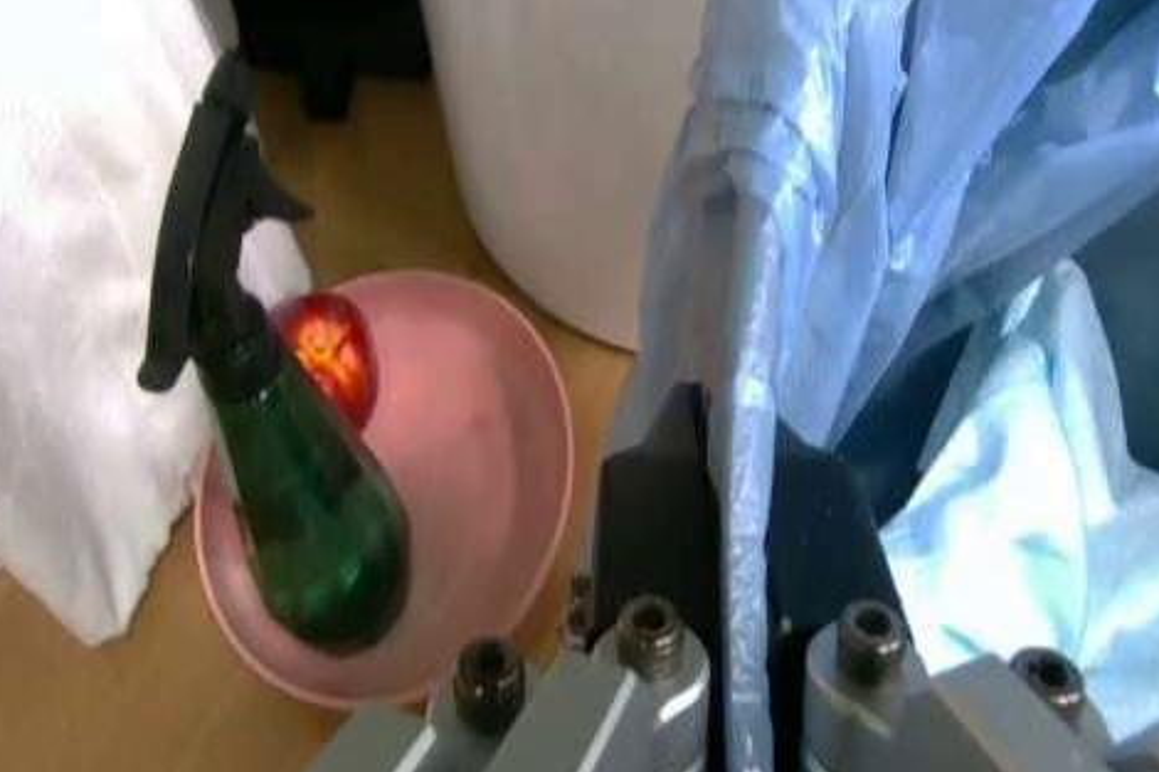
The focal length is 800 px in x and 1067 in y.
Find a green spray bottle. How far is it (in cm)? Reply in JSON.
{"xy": [321, 514], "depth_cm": 39.8}
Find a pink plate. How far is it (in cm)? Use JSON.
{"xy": [469, 427], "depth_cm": 52.6}
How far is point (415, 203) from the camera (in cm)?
60.3
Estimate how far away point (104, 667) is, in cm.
46.5
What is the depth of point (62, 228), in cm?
38.8
